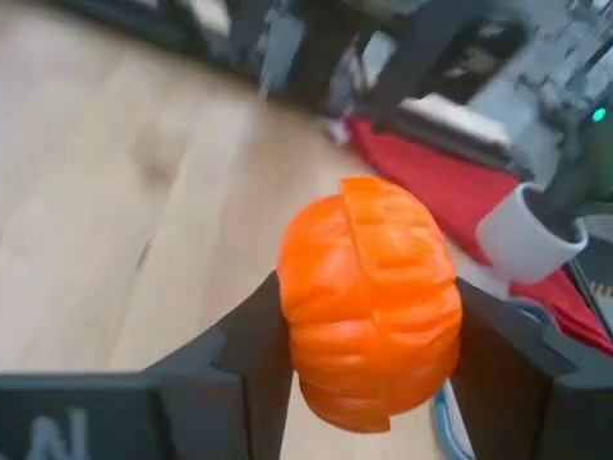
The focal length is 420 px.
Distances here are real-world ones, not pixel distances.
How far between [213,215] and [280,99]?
0.726ft

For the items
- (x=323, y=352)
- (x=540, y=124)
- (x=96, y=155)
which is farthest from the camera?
(x=540, y=124)

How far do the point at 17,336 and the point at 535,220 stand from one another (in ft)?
1.510

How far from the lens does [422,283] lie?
0.081 meters

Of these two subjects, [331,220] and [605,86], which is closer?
[331,220]

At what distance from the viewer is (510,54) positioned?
8.43 inches

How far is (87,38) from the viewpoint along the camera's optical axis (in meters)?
0.456

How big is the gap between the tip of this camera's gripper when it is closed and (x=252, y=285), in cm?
23.8

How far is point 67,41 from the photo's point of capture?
440 millimetres

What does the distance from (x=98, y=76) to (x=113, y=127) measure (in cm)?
7.8

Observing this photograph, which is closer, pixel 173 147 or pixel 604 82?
pixel 173 147

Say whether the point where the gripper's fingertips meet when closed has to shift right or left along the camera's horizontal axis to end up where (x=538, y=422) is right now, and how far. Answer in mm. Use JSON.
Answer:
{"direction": "right", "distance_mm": 18}

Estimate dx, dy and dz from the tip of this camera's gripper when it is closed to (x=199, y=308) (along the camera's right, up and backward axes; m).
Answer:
(-0.094, -0.039, -0.201)

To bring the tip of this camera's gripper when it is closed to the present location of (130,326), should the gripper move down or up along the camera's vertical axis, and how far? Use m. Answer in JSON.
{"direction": "down", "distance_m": 0.046}

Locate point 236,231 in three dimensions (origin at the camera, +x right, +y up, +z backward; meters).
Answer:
(-0.060, -0.002, -0.367)

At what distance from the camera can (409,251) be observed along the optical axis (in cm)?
8.2

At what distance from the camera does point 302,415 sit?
11.25 inches

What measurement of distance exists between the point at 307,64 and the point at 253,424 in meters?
0.491

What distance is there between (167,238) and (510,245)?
0.359m

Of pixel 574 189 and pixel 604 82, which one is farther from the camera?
pixel 604 82

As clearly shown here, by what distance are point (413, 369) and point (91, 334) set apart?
250mm

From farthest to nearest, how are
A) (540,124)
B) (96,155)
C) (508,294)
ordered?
1. (540,124)
2. (508,294)
3. (96,155)

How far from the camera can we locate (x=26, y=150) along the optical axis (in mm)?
340

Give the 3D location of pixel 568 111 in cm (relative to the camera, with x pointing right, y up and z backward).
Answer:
(225.5, 101.5, -342.4)

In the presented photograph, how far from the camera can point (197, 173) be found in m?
0.393

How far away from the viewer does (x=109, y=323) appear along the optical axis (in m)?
0.279

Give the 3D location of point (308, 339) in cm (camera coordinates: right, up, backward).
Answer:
(0.0, -2.1, -8.1)
